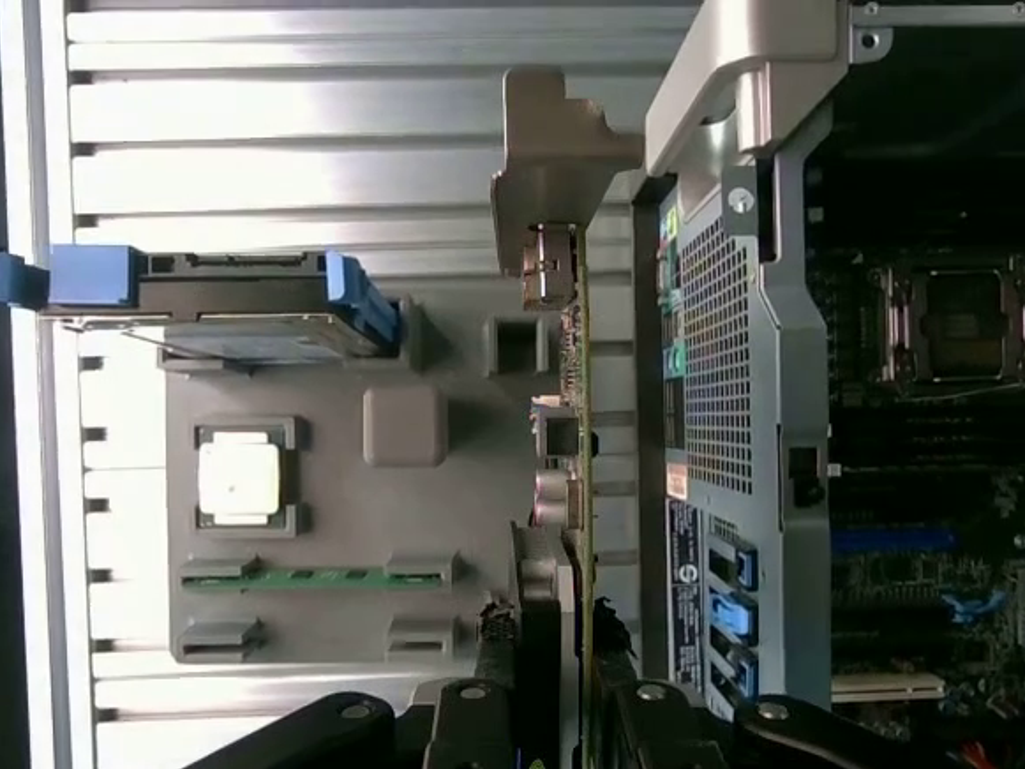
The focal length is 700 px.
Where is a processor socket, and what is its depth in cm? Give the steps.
Pixel: (960, 313)
Edge pixels: (955, 254), (964, 382)
Apparent span = √((964 − 955)² + (382 − 254)²) = 128 px
Real span ≈ 7.1 cm
Depth = focal length × real span ÷ apparent span = 700 × 7.1 ÷ 128 = 38.8 cm
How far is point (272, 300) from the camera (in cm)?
23.8
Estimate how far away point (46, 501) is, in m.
0.392
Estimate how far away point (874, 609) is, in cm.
38.3
